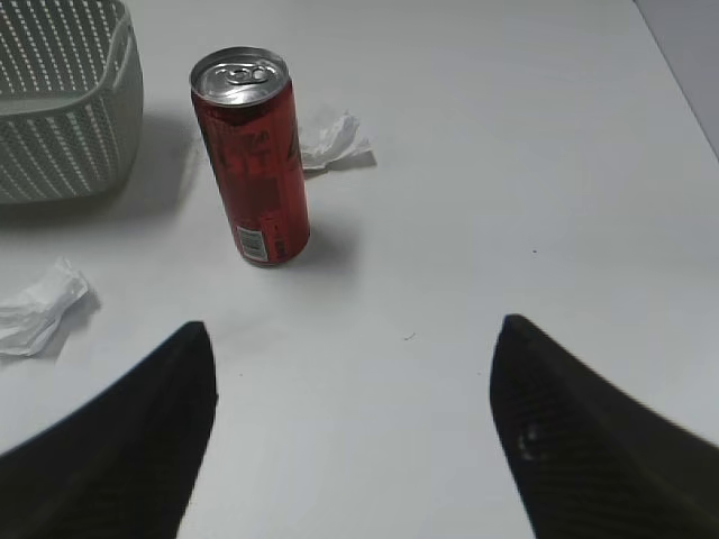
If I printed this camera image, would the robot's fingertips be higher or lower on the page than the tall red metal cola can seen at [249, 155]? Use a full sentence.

In the camera image, the robot's fingertips appear lower than the tall red metal cola can seen at [249, 155].

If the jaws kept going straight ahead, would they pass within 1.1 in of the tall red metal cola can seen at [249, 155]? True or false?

false

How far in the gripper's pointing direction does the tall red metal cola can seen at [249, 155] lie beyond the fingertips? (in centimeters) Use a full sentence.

The along-axis distance from the fingertips to the tall red metal cola can seen at [249, 155] works out to 20.9 cm.

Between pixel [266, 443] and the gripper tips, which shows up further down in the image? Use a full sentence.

In the image, pixel [266, 443] appears further down.

